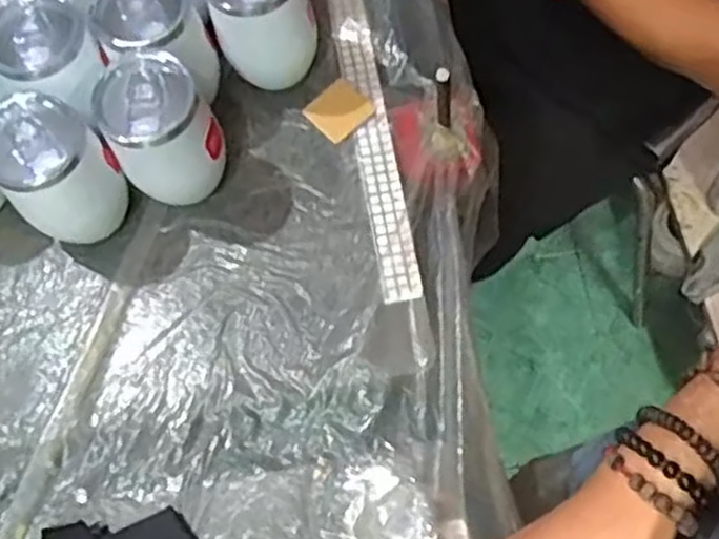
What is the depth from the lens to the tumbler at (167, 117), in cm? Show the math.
Edges: (118, 59), (203, 200)
Real size across the line of sight ≈ 13.3 cm
Size in pixels = sqrt((203 - 118)^2 + (200 - 59)^2) = 165 px
Focal length ≈ 800 px
Distance = focal length * real size / size in pixels = 800 * 13.3 / 165 = 64.5 cm
